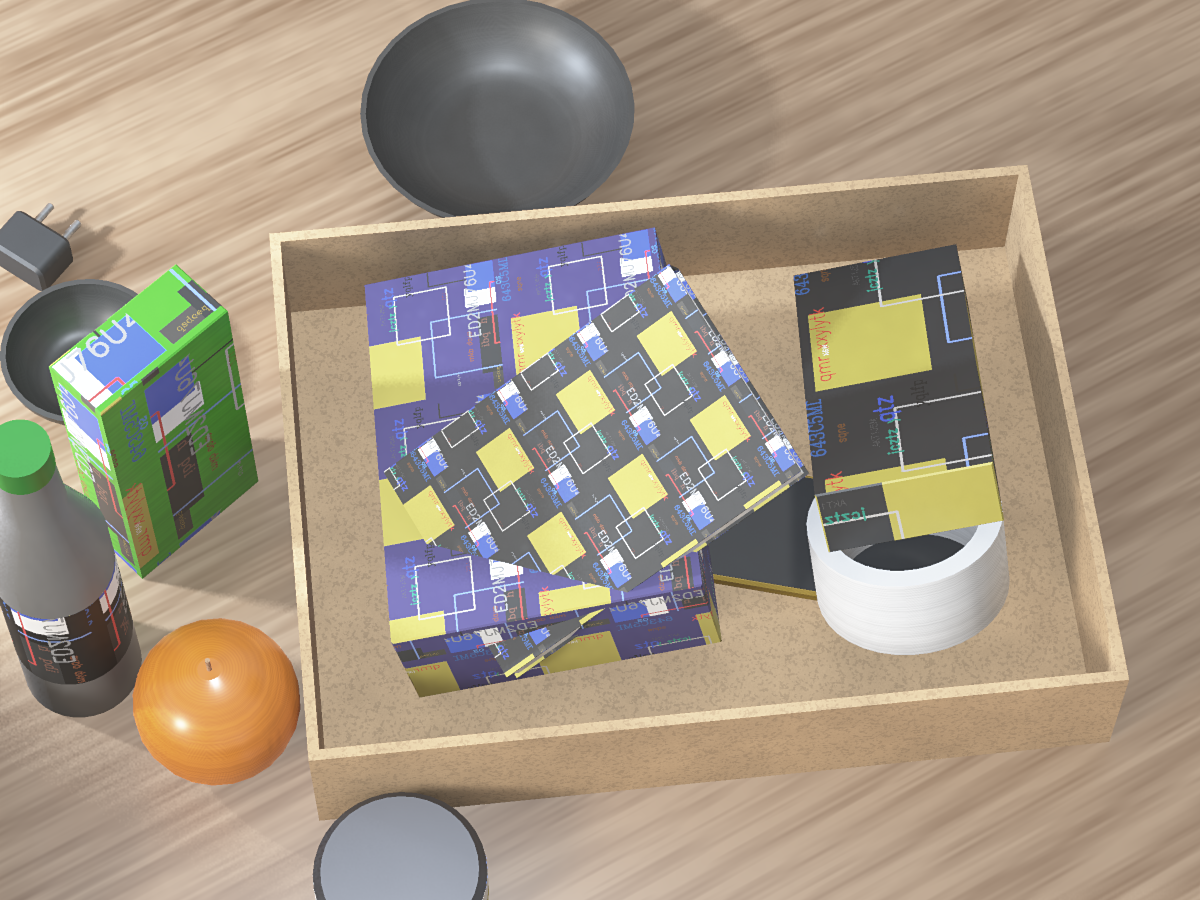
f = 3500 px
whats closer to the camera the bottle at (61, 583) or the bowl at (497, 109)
bottle
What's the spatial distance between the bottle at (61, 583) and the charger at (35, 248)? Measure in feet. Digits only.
1
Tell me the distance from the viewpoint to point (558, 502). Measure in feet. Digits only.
6
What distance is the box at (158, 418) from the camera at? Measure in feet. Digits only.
6
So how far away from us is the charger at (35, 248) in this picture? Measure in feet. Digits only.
6
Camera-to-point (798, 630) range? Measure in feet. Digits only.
6
